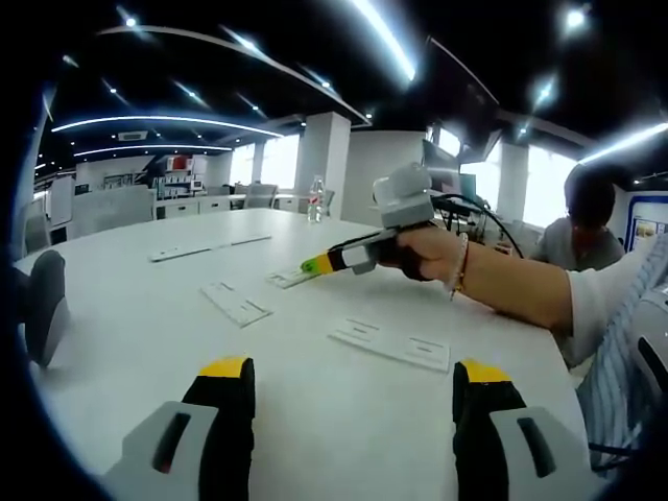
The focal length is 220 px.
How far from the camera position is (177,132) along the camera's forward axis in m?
3.87

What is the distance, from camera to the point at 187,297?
0.20 metres

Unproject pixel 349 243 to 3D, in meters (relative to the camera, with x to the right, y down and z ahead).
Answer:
(0.002, -0.017, 0.286)

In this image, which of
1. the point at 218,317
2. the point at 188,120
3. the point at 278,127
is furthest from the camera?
the point at 278,127

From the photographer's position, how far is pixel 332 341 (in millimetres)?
178

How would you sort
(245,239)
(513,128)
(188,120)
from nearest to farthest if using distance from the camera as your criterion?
1. (245,239)
2. (513,128)
3. (188,120)

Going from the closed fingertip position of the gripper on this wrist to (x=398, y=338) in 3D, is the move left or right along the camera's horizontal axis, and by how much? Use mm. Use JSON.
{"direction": "right", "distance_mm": 49}

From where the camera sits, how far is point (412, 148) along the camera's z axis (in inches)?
158.77

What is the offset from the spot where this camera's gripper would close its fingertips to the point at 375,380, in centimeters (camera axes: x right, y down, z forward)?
(2.2, 3.6, 1.3)

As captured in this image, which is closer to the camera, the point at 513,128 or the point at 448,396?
the point at 448,396

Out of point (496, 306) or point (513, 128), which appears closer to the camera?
point (496, 306)

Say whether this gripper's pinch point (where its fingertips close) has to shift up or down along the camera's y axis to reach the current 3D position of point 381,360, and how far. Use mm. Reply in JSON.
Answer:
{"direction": "down", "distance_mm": 31}

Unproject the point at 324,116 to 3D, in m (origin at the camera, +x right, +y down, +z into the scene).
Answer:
(-0.475, -2.825, 3.772)

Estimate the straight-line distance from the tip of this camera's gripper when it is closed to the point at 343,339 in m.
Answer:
0.06

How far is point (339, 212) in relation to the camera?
452.9cm

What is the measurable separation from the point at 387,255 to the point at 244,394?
0.762ft

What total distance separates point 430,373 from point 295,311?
14.2 centimetres

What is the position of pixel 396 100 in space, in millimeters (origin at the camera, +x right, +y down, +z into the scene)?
(820, -2652, 2997)

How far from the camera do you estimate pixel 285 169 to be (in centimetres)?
520.0

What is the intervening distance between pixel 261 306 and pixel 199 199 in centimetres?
229.2

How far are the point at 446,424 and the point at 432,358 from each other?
6.8cm

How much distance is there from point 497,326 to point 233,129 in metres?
6.49

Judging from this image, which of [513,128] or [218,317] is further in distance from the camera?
[513,128]

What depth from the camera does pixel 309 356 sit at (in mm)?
156

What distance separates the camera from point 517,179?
3.08 meters

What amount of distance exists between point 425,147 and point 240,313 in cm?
86.9

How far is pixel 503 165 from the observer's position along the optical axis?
3.18 m
